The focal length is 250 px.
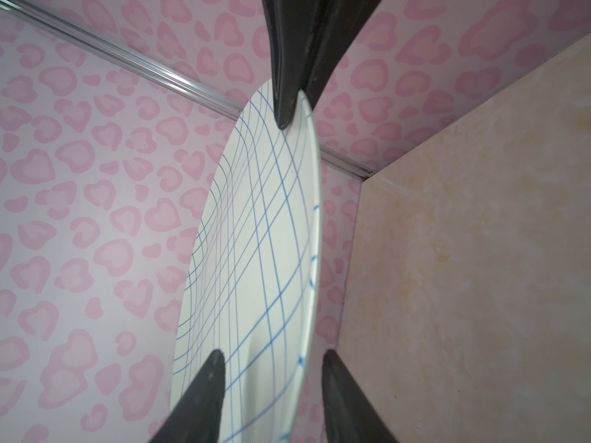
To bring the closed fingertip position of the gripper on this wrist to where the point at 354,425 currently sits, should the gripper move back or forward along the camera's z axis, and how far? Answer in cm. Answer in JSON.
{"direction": "back", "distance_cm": 3.1}

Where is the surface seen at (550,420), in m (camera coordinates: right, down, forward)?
(0.229, 0.168, 0.249)

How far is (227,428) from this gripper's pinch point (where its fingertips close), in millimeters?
37

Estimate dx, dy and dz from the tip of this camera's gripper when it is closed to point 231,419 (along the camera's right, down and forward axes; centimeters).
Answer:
(-1.7, 2.7, 0.8)

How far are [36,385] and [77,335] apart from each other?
89mm

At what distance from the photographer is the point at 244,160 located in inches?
6.90

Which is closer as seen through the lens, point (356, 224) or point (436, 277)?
point (436, 277)

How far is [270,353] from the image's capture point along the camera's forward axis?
8.7 centimetres

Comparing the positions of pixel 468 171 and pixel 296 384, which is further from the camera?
pixel 468 171

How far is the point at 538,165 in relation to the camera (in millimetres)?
329

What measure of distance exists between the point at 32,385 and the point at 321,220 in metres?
0.614

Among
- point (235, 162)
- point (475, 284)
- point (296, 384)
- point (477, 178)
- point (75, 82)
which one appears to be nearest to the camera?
point (296, 384)

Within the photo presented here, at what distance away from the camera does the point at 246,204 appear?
152 mm

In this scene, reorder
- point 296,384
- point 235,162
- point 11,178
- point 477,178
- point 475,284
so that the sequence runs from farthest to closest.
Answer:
1. point 11,178
2. point 477,178
3. point 475,284
4. point 235,162
5. point 296,384

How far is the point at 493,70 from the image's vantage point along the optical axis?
456 mm

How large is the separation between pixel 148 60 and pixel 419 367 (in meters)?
0.793

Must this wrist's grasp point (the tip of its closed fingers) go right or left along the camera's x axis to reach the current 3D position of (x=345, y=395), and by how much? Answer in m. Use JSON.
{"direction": "right", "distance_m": 0.024}

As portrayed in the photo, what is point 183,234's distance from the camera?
1.744ft

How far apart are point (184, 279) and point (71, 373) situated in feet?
0.782

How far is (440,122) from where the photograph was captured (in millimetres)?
569

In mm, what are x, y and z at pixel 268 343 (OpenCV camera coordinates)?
(-11, 42, 92)

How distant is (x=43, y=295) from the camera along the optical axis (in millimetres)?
415

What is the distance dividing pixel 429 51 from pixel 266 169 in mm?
466

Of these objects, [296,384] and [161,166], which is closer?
[296,384]

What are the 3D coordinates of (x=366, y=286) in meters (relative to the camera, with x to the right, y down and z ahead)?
(0.147, 0.129, 0.543)

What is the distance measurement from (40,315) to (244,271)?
538 mm

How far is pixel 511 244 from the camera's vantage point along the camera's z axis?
1.072 ft
